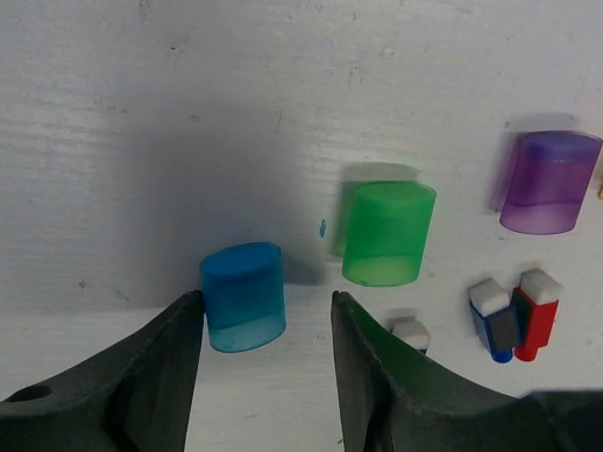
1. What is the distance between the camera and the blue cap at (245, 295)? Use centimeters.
13.7cm
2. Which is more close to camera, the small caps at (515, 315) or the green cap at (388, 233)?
The green cap
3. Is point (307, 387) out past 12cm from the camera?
Yes
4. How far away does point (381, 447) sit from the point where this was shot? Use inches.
3.0in
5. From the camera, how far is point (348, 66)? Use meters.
0.124m
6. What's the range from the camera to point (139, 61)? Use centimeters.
11.3cm
